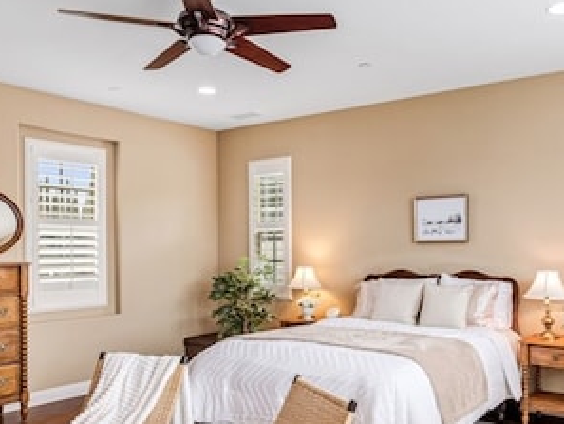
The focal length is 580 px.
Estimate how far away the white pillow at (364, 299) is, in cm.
568.0
